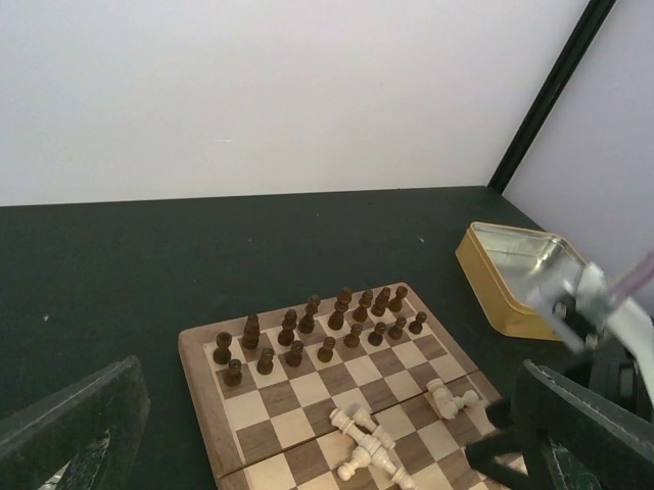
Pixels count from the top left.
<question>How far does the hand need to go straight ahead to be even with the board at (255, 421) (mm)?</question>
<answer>approx. 169 mm</answer>
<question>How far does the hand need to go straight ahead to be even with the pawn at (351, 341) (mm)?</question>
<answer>approx. 264 mm</answer>
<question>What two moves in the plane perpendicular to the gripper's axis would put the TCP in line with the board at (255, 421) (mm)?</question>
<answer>left by 65 mm, down by 208 mm</answer>
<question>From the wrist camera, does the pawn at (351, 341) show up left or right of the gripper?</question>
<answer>right</answer>
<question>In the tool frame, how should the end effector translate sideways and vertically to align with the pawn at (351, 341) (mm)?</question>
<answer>right by 19 mm, down by 198 mm</answer>
